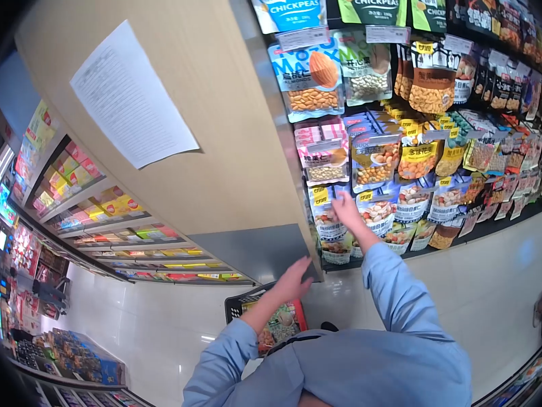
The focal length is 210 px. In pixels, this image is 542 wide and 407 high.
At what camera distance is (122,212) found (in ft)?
2.460

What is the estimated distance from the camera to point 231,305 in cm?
109.3

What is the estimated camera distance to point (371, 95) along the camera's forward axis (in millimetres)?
532

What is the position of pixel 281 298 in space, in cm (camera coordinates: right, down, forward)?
(2.5, 24.5, 49.7)

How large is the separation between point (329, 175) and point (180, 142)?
1.777 ft

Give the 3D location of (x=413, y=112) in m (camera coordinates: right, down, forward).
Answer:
(0.500, -0.321, 0.551)

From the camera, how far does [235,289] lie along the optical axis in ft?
5.002

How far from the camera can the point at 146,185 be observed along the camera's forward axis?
19.71 inches

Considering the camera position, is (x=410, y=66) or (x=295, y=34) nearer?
(x=295, y=34)

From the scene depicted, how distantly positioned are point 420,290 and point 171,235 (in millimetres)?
980

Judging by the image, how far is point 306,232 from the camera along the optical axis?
0.695 metres

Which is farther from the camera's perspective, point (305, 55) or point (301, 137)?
point (301, 137)

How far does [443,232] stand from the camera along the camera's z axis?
3.289ft

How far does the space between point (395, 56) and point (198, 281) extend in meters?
1.833

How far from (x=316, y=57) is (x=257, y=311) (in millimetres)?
642

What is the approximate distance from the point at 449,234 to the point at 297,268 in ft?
3.861

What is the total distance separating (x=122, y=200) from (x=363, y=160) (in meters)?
0.931

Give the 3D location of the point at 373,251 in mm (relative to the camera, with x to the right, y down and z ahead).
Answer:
(244, 116, 447)

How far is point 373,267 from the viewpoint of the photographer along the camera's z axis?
0.433m

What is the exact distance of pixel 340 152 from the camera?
0.649 meters
